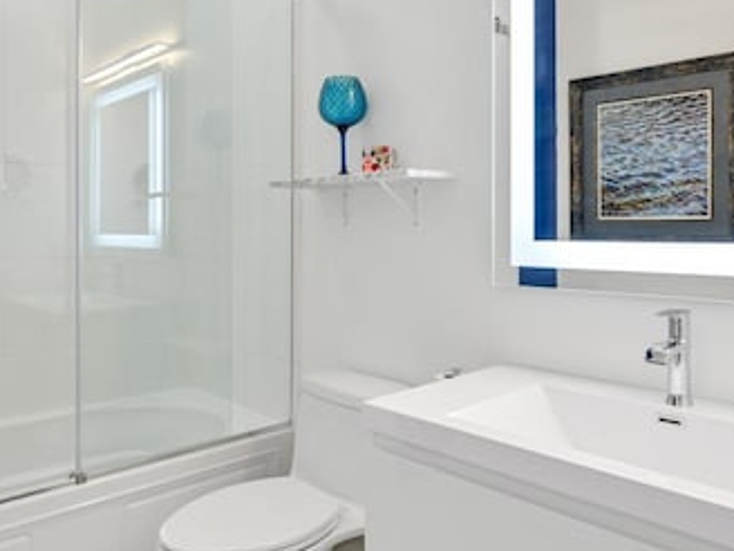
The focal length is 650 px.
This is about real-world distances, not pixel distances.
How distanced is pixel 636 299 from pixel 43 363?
198cm

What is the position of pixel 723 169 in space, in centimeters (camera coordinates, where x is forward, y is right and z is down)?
(123, 68, -20)

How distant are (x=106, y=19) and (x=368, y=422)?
1651mm

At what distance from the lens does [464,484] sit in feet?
3.69

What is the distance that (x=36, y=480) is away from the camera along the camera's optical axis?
189cm

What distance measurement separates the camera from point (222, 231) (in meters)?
2.32

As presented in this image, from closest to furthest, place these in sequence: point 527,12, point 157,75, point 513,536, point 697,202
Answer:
point 513,536 < point 697,202 < point 527,12 < point 157,75

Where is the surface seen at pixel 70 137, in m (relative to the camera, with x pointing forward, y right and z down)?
(2.23, -1.05, -0.49)

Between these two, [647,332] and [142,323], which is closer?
[647,332]

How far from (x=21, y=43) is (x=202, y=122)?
0.71 m

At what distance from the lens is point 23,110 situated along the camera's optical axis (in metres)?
2.25

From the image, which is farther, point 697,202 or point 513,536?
point 697,202

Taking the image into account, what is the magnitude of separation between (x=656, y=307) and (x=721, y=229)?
20 cm

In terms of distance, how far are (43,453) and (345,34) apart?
64.1 inches

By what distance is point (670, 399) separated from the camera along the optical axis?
4.07 feet

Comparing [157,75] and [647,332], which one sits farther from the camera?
[157,75]

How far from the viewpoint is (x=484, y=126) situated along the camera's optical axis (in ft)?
5.43

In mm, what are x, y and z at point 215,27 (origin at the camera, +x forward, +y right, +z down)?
(2259, -546, -895)

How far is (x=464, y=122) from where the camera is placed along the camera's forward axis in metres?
1.70

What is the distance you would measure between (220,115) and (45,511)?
1.35 metres

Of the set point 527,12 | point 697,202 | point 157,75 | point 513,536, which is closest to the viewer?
point 513,536

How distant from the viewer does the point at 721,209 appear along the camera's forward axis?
124 cm

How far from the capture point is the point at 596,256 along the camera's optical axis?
56.7 inches
